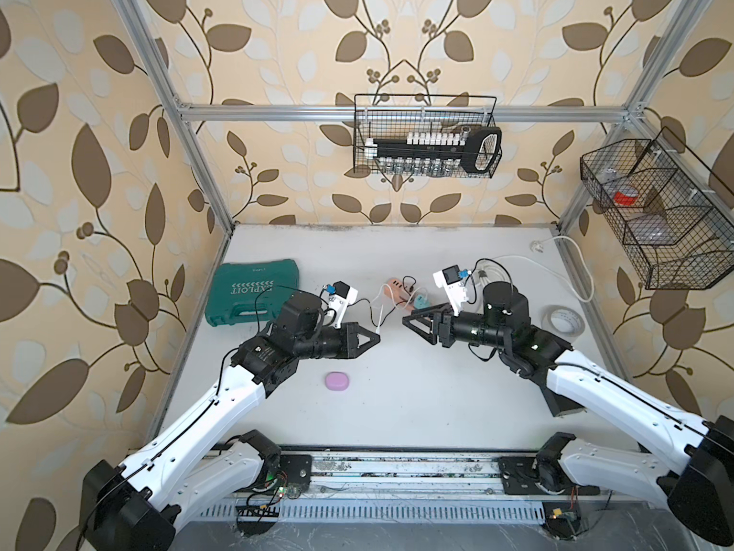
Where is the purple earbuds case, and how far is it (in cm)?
(336, 381), 87.2 cm
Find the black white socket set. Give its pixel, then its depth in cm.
(475, 149), 83.9 cm
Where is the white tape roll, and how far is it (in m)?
(560, 320), 0.978 m
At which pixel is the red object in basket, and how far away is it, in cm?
(621, 198), 81.7 cm
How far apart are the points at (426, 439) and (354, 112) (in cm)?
81.7
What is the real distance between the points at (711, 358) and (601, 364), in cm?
22.9
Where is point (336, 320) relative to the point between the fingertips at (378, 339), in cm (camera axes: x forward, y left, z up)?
-5.8, 8.1, 5.0
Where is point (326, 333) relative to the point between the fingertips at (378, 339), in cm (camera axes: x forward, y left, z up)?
-8.5, 9.6, 3.0
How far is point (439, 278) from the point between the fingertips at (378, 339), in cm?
18.2
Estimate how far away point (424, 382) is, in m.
0.883
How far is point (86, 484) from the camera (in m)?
0.403
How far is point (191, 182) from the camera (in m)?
1.074
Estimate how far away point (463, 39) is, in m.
0.814
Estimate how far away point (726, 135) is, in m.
0.692
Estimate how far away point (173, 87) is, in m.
0.906
